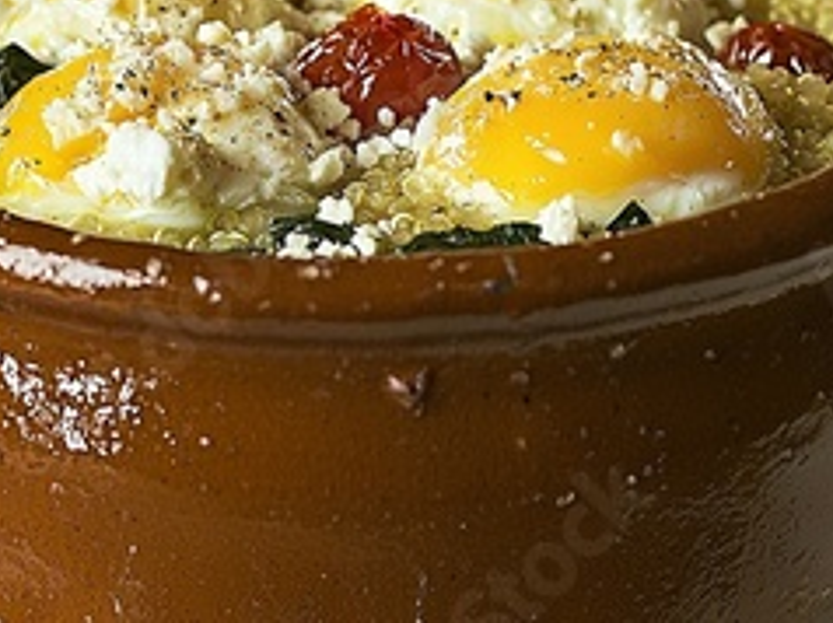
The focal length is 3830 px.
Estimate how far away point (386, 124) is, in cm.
51.0
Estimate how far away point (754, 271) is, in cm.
45.7
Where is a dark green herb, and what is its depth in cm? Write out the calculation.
Position in the image: (474, 236)
Edges: (400, 250), (537, 232)
Size in the image = √((537 − 400)² + (250 − 232)²) = 138 px
Real size ≈ 1.7 cm
Depth = focal length × real size ÷ size in the image = 3830 × 1.7 ÷ 138 = 47.2 cm
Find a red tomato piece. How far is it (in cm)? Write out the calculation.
Position in the image: (383, 64)
Edges: (299, 57), (460, 75)
Size in the image = √((460 − 299)² + (75 − 57)²) = 162 px
Real size ≈ 2.2 cm
Depth = focal length × real size ÷ size in the image = 3830 × 2.2 ÷ 162 = 52.0 cm
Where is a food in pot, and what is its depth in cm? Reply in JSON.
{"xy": [376, 64], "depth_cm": 51.2}
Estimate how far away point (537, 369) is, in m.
0.457
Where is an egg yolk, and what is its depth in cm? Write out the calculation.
Position in the image: (600, 131)
Edges: (425, 145), (771, 127)
Size in the image = √((771 − 425)² + (145 − 127)²) = 346 px
Real size ≈ 4.4 cm
Depth = focal length × real size ÷ size in the image = 3830 × 4.4 ÷ 346 = 48.7 cm
